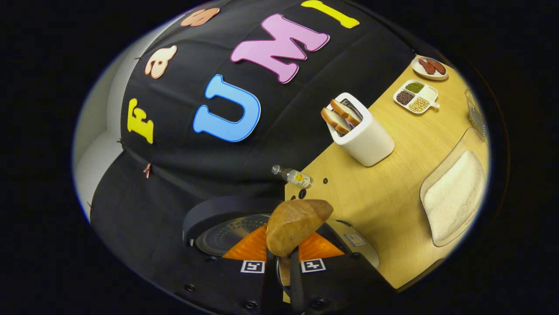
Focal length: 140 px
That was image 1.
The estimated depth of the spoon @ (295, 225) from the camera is 8 centimetres.
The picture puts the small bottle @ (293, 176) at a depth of 58 centimetres.
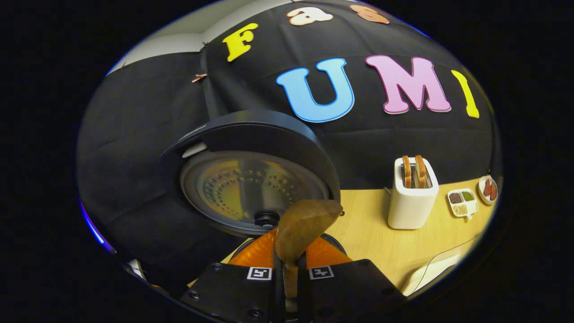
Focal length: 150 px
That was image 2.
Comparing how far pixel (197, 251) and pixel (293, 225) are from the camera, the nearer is pixel (293, 225).
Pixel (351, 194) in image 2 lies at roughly 56 centimetres from the camera.
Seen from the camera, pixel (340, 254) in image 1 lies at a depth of 7 centimetres.
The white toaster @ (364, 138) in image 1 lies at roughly 29 centimetres from the camera.
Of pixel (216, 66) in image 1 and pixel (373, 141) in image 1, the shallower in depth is pixel (373, 141) in image 1.
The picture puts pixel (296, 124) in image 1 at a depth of 63 centimetres.
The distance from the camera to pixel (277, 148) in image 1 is 69 centimetres.
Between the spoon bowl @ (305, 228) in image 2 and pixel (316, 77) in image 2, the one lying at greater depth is pixel (316, 77) in image 2.
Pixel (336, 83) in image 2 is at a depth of 47 centimetres.
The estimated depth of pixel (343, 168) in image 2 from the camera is 63 centimetres.
